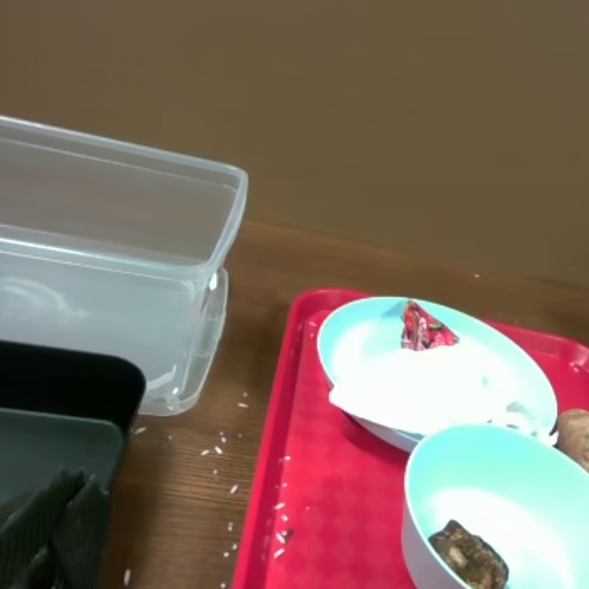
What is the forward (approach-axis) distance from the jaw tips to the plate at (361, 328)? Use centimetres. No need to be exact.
Approximately 32 centimetres
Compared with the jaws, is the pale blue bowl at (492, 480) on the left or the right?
Right
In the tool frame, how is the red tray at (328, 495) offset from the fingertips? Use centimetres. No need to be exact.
Left: 2 centimetres, down: 16 centimetres, forward: 16 centimetres
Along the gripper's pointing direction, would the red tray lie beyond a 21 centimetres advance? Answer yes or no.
No
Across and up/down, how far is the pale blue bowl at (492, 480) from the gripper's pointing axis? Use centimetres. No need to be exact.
Right: 7 centimetres, down: 16 centimetres
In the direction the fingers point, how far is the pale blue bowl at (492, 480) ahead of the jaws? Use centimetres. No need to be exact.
Approximately 17 centimetres
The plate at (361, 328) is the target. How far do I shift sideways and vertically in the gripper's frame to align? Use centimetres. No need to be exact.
Left: 1 centimetre, down: 14 centimetres
